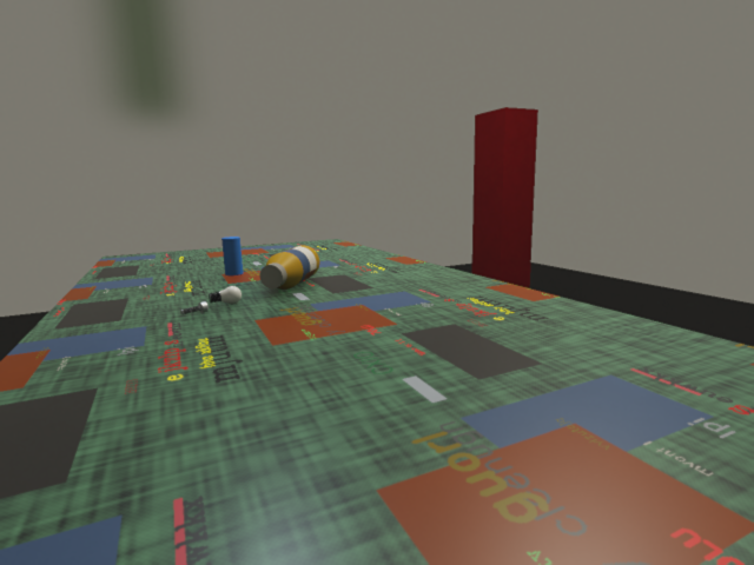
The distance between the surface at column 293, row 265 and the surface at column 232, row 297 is 9 cm.
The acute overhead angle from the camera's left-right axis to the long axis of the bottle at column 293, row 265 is 79 degrees.
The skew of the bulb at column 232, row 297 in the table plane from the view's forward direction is 61 degrees.
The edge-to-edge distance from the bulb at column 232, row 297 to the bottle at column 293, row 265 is 3 cm.
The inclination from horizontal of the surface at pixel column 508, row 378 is 0 degrees.
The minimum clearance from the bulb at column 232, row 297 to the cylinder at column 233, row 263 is 17 cm.
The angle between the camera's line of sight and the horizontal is 12 degrees.
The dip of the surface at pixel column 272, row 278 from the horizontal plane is 90 degrees.
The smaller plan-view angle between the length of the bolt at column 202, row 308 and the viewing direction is 40 degrees.
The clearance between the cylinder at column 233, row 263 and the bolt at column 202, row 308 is 21 cm.
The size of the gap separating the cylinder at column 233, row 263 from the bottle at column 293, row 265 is 9 cm.
